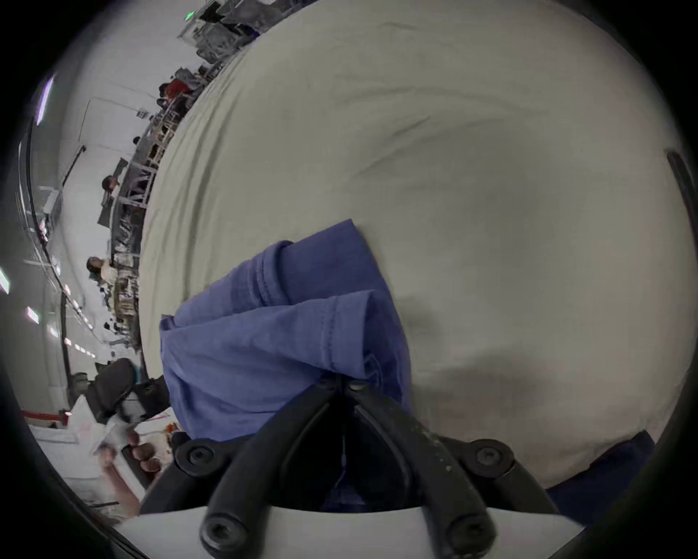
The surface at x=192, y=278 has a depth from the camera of 23 cm.
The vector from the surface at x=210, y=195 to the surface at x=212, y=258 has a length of 10 cm.
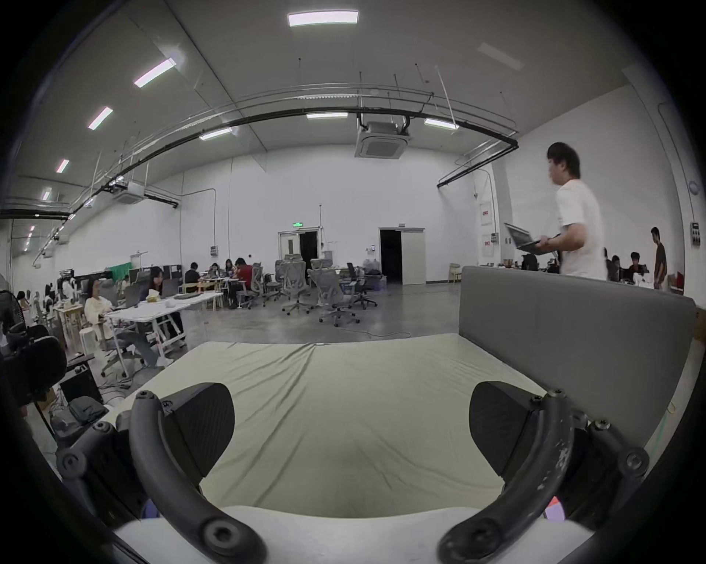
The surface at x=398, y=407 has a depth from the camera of 73 cm.
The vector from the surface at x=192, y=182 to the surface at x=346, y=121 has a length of 585 cm.
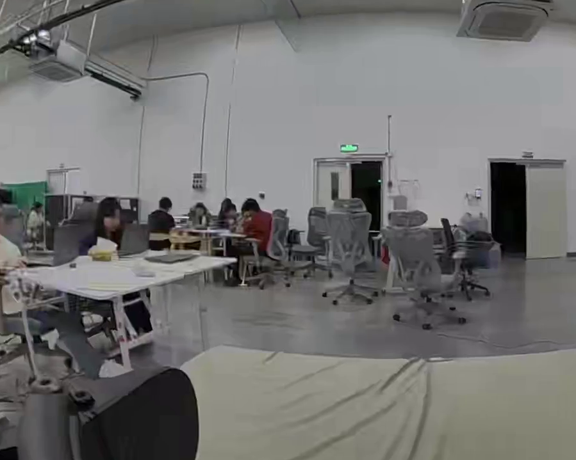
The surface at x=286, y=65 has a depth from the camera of 678 cm.
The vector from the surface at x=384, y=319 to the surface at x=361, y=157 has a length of 386 cm.
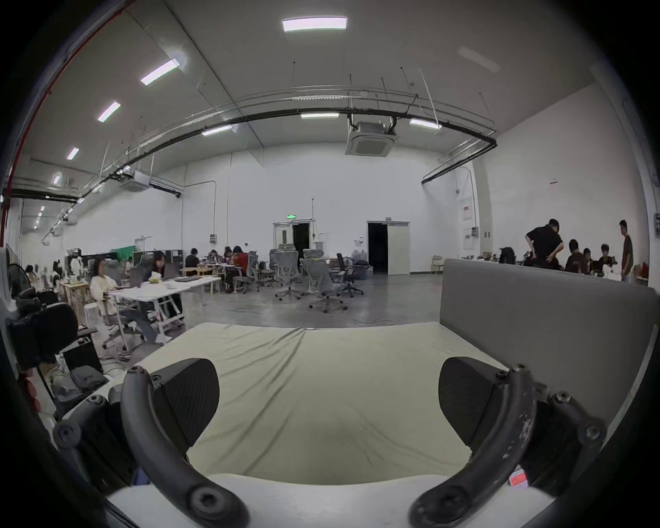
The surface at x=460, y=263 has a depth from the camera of 117 cm.
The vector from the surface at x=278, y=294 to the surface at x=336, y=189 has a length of 417 cm.
